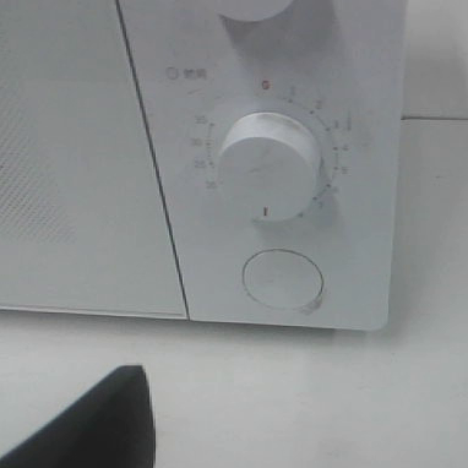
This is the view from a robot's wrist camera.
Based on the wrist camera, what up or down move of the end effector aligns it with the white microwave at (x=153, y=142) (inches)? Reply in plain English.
For the arm to point straight at the white microwave, its up/down shift in the gripper's own frame is 1.0 inches up.

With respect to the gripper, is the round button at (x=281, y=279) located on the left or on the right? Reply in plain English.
To reach the round button at (x=281, y=279), the hand has to go left.

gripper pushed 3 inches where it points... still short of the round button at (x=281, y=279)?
yes

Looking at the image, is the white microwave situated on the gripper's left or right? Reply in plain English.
The white microwave is positioned to the gripper's left.

